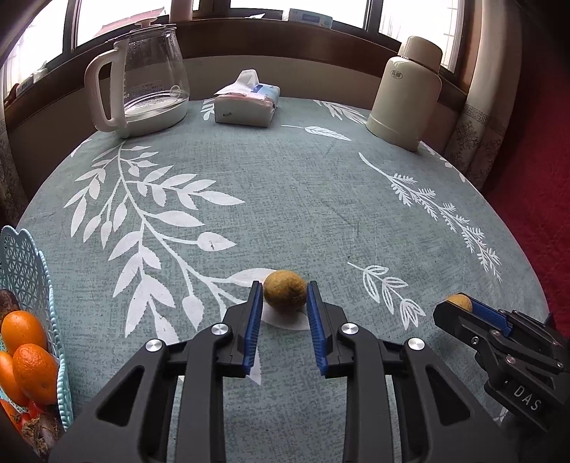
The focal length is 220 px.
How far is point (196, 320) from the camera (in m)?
0.121
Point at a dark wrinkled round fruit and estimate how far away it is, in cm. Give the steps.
Location: (284, 286)
Edge pixels: (284, 270), (284, 310)
Span in the image = 310 − 270 = 40 px
True span ≈ 2.4 cm
Distance = focal length × true span / span in the image = 220 × 2.4 / 40 = 13.2 cm
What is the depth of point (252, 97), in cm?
28.5
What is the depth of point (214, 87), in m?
0.472
